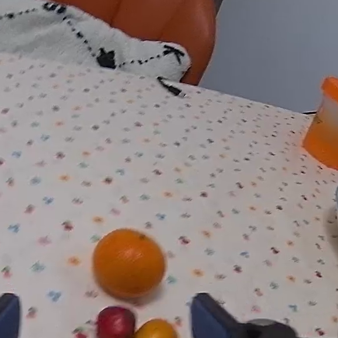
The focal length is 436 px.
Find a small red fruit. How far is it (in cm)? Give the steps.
Pixel: (115, 328)
Endpoints: (95, 330), (135, 330)
Apparent size = 135 - 95 = 40 px
True size ≈ 2.0 cm
Depth = focal length · true size / apparent size = 436 · 2.0 / 40 = 21.8 cm
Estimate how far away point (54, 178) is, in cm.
33.2
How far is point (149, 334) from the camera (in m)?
0.216
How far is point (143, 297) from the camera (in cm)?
26.2
